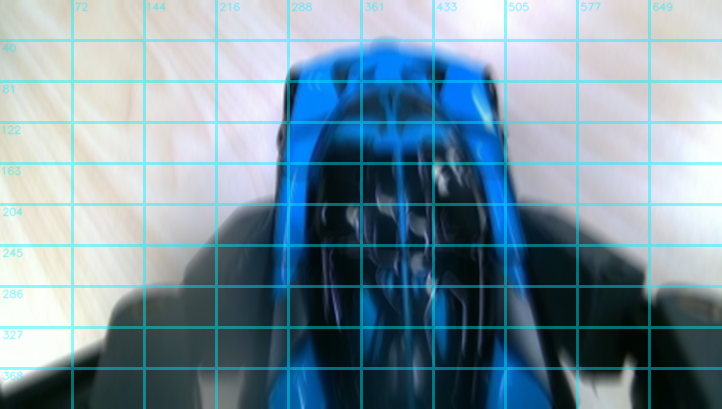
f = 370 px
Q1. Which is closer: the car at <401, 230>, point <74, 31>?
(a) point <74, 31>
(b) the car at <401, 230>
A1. (b)

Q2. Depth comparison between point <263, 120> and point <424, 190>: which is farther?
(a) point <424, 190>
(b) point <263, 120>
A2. (b)

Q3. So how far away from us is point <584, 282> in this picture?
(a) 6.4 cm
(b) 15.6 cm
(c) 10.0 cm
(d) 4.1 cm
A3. (a)

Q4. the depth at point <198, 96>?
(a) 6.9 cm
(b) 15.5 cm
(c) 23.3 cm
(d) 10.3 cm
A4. (b)

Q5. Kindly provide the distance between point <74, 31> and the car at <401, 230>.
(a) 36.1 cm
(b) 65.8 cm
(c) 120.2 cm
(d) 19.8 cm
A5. (d)

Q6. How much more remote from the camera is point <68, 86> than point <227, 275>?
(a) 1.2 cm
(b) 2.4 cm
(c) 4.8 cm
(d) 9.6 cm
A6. (d)

